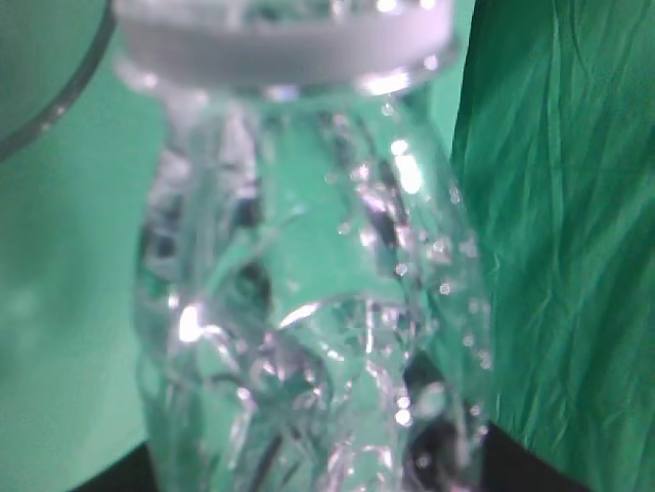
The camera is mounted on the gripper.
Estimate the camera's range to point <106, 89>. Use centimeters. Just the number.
16.3
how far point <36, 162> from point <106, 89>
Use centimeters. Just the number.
3.2
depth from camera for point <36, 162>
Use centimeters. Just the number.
15.0
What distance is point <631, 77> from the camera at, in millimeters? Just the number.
342
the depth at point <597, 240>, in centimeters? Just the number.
36.2
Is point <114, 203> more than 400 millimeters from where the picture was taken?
No.
